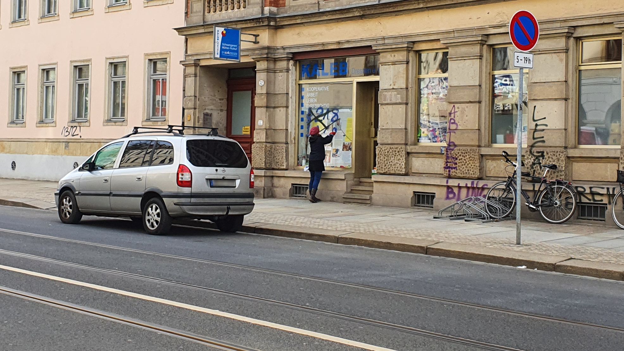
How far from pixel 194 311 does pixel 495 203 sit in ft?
31.4

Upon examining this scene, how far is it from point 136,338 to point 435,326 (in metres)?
2.39

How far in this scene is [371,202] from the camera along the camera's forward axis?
18031 mm

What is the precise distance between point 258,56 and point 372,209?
5547mm

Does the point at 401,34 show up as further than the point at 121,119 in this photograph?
No

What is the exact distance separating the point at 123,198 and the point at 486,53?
7974 mm

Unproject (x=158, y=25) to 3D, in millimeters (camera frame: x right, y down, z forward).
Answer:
(-4586, -4482, 23422)

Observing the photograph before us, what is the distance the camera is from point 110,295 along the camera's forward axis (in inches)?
289

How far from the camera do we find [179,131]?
13945 mm

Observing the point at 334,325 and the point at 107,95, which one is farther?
the point at 107,95

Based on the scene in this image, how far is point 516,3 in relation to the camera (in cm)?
1570

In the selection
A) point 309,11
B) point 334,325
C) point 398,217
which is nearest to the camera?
point 334,325

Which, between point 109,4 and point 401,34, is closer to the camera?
point 401,34

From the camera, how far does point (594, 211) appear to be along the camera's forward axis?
48.1 ft

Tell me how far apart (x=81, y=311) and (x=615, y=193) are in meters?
10.7

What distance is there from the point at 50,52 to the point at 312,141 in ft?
42.8

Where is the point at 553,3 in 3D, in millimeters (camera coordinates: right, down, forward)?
(4675, -3338, 15164)

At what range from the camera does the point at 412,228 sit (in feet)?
44.3

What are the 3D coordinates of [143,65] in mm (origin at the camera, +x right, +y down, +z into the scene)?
(-5159, -3358, 23922)

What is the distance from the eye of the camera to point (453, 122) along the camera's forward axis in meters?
16.7

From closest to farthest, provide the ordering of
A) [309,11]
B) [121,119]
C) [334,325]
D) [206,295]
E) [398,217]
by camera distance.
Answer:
[334,325] → [206,295] → [398,217] → [309,11] → [121,119]

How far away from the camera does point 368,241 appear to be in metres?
12.0

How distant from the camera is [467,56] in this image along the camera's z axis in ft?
53.5
